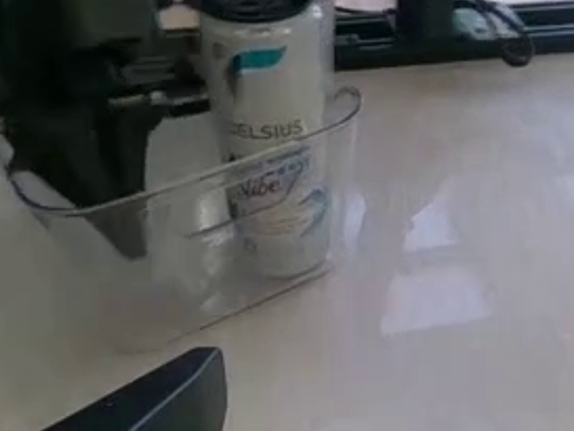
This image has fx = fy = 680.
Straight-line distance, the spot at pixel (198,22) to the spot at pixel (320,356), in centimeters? Around 17.7 cm, point to point.
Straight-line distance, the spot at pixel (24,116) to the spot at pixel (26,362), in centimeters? Around 13.3 cm, point to point.
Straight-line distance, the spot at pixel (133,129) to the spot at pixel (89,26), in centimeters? Around 5.7 cm, point to point.
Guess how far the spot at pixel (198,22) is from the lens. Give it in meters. The depth is 0.311 m.
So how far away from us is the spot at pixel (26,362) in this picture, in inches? It's roughly 14.9 in from the lens.
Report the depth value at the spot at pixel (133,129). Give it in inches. Depth: 14.0 in.
